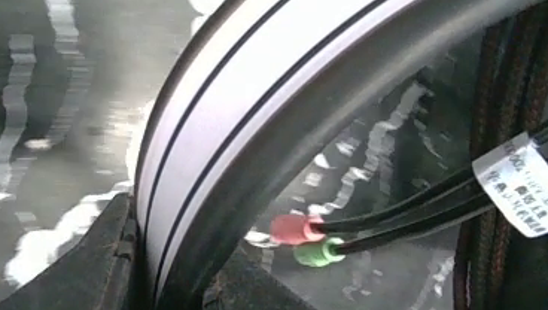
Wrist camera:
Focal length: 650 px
What's the length of the vector from the point at (81, 307) to the point at (200, 102)?
A. 1.1 centimetres B. 3.7 centimetres C. 6.8 centimetres D. 2.0 centimetres
B

distance from camera to the point at (40, 125)?
A. 34.2 centimetres B. 17.9 centimetres
B

What's the depth to the point at (225, 184)?
A. 14.2 centimetres B. 9.1 centimetres
B

